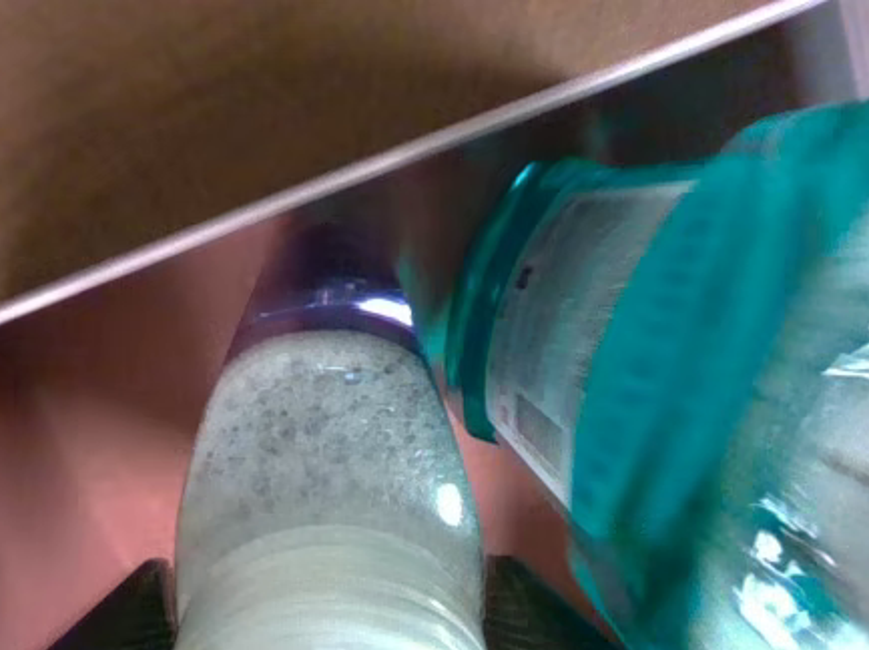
the container located at column 707, row 342 lateral offset relative to the gripper (inches; use signs: + is left) ... -2
Up/down (gripper camera) from the tool axis to the container located at column 707, row 342 ... up
